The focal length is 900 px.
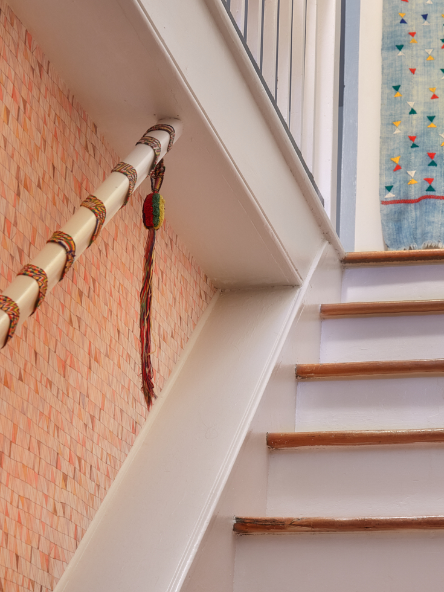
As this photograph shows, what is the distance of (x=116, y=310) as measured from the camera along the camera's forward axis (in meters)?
1.44

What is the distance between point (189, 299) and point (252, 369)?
192 millimetres

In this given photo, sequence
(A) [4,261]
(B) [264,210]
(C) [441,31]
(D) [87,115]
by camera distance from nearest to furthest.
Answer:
1. (A) [4,261]
2. (D) [87,115]
3. (B) [264,210]
4. (C) [441,31]

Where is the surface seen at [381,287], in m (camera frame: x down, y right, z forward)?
(-0.02, 0.40, 2.25)

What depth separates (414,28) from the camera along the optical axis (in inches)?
118

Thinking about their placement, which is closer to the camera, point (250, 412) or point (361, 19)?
point (250, 412)

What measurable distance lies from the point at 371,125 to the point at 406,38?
0.31 metres

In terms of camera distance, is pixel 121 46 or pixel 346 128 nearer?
pixel 121 46

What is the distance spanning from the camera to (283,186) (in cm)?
173

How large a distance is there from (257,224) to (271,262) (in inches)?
6.4

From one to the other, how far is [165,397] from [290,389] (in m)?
0.32

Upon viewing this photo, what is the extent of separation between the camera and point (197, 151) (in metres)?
1.40

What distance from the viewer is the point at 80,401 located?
1302mm

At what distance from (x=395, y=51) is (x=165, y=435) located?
1938mm

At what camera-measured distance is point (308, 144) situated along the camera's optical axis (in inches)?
81.0

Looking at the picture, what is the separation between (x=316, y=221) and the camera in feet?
6.58

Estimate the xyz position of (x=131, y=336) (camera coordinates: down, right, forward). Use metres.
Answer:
(0.07, -0.15, 1.49)

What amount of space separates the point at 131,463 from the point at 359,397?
554 mm

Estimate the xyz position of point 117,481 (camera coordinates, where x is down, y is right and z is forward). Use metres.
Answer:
(0.29, -0.16, 1.41)

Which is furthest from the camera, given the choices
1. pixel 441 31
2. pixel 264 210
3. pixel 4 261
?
pixel 441 31

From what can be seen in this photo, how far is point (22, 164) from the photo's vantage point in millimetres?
1177

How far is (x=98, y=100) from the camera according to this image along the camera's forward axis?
131 cm

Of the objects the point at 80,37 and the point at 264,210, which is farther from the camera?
the point at 264,210
